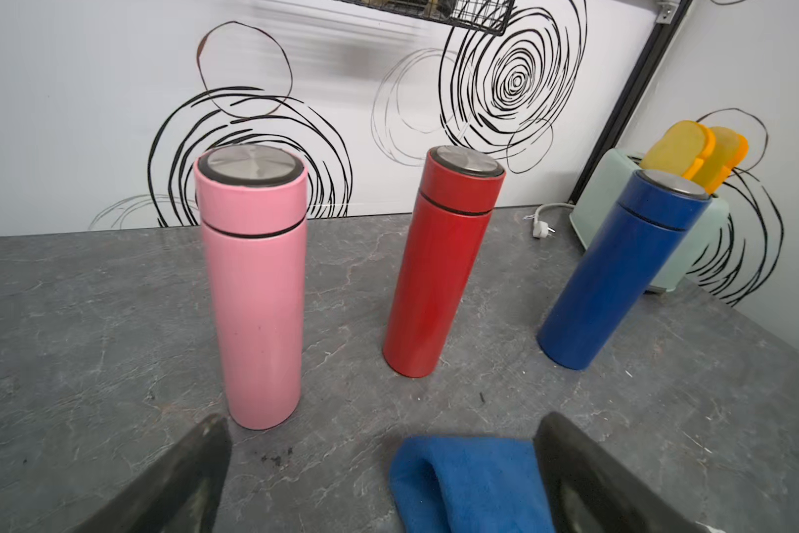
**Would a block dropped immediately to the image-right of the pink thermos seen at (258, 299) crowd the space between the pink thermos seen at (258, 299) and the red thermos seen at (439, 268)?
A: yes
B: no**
A

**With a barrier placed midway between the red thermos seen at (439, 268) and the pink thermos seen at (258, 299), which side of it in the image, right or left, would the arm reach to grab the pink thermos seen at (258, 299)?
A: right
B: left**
B

